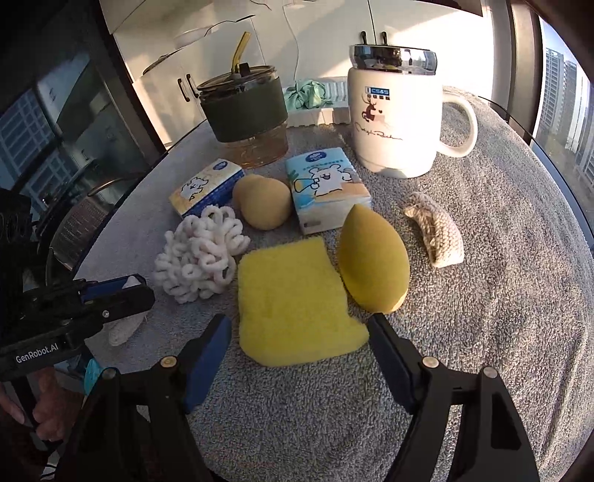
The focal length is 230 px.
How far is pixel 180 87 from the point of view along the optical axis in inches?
27.24

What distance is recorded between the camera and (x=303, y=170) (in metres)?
0.17

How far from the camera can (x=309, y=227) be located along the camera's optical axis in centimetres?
15.8

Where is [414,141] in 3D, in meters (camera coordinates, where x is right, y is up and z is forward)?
(0.096, 0.095, 0.152)

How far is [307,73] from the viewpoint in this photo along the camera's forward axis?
0.58m

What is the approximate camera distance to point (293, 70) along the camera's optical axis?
1.906 feet

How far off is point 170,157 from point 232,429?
0.44m

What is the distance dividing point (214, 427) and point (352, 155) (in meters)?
0.26

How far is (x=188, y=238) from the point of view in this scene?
147mm

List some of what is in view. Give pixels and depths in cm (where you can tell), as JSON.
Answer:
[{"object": "white mug", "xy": [395, 111], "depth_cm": 13.5}, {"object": "beige gourd-shaped sponge", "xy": [262, 202], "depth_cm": 15.4}, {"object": "yellow teardrop sponge", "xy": [373, 263], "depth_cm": 10.7}, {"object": "white loopy puff", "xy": [201, 260], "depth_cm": 13.2}, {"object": "straw", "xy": [239, 52]}, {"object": "white tray", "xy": [327, 113], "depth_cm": 25.6}]

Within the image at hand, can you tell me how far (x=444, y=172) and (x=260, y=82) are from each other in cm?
19.7

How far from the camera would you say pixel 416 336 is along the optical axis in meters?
0.11

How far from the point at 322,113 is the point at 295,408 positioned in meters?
0.31

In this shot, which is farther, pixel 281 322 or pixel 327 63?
pixel 327 63

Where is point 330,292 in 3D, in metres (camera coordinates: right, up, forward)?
(0.016, -0.017, 0.111)

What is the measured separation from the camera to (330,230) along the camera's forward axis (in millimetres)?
165

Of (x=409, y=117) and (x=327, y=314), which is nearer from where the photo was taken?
(x=327, y=314)

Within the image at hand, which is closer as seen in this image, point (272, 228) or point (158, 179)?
point (272, 228)
